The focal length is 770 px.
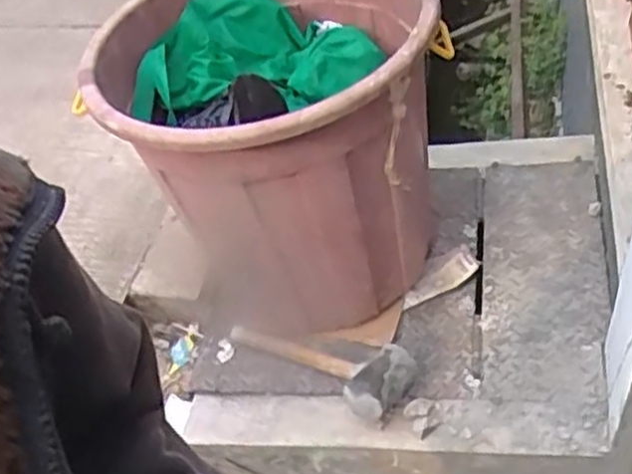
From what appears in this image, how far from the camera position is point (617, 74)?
117.7cm

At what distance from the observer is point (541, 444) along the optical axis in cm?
100.7

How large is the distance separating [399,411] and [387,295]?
16.4 cm

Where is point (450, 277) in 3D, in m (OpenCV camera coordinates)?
(0.210, 0.063, 1.190)

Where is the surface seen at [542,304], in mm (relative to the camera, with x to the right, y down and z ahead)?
(345, 102, 1149)

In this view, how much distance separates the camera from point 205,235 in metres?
1.118

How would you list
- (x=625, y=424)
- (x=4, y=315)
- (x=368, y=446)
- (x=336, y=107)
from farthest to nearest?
(x=368, y=446) → (x=625, y=424) → (x=336, y=107) → (x=4, y=315)

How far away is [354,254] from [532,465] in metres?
0.373

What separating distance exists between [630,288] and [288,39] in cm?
60.5

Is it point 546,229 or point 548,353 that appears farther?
point 546,229

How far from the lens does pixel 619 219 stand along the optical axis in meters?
1.011

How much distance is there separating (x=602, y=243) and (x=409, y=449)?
0.455 m

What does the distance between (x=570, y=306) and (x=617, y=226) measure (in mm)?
185

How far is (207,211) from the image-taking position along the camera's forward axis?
1049 mm

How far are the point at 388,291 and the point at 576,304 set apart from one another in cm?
29.5

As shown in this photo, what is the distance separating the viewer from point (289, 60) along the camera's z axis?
113.2 cm

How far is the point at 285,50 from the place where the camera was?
1.136 m

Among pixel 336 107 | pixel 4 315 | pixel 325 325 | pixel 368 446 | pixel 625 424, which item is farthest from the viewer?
pixel 325 325

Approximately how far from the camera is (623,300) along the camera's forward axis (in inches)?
38.74

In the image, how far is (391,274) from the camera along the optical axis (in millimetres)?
1064

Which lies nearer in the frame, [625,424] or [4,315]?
[4,315]

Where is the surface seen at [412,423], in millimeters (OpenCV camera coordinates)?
(135, 259, 1065)

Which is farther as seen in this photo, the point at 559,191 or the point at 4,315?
the point at 559,191
